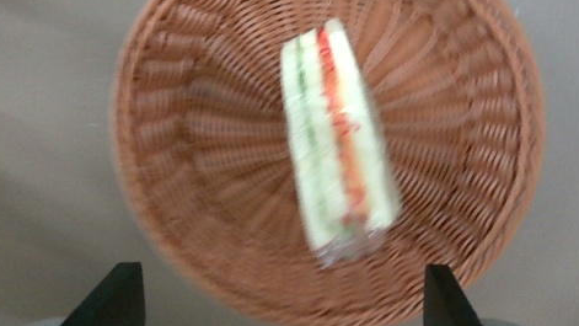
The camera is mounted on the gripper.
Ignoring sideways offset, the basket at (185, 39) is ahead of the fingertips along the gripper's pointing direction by 19.2 cm.
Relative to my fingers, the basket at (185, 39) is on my left.
